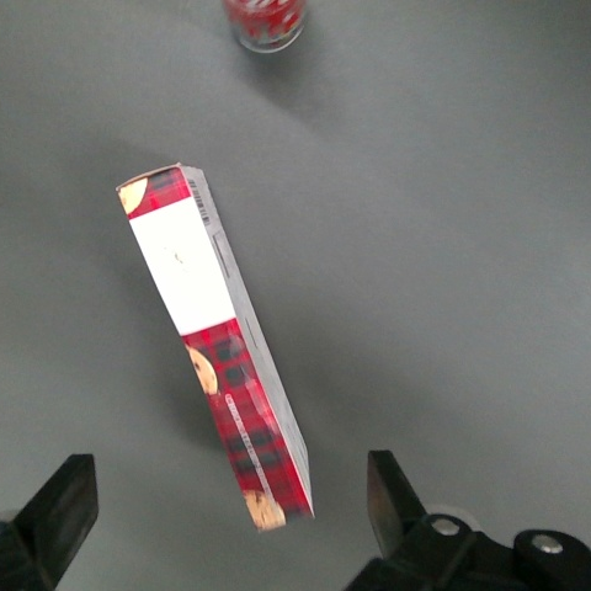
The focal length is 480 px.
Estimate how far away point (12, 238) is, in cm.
35.1
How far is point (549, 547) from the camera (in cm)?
9.3
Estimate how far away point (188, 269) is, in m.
0.263
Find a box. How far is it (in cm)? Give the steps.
Pixel: (216, 347)
Edges: (155, 170), (286, 518)
Apparent span = √((286 - 155)² + (518 - 170)²) = 372 px
True span ≈ 22.4 cm
Depth = focal length · true span / apparent span = 480 · 22.4 / 372 = 28.9 cm
